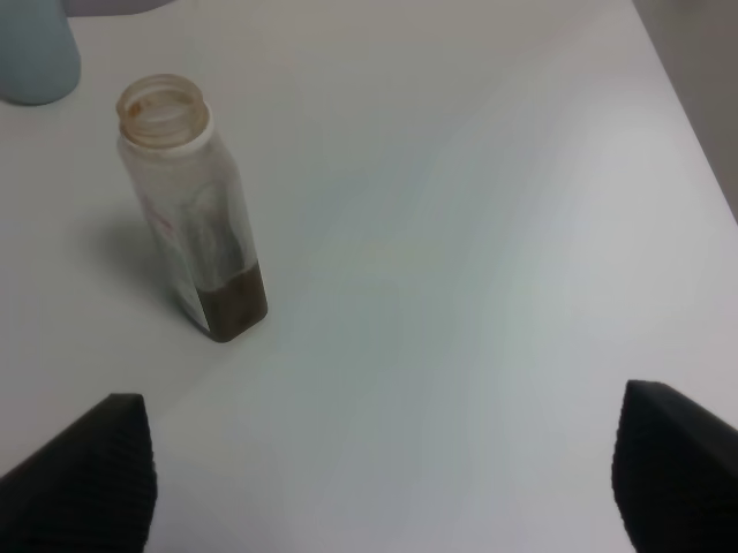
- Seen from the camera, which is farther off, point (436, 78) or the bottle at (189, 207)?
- Point (436, 78)
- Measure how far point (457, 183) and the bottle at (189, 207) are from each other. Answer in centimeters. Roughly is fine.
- 22 cm
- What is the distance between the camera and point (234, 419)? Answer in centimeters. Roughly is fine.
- 38 cm
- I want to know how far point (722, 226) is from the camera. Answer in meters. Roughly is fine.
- 0.48 m
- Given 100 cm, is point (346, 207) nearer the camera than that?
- Yes
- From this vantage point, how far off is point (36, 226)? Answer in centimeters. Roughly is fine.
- 46 cm
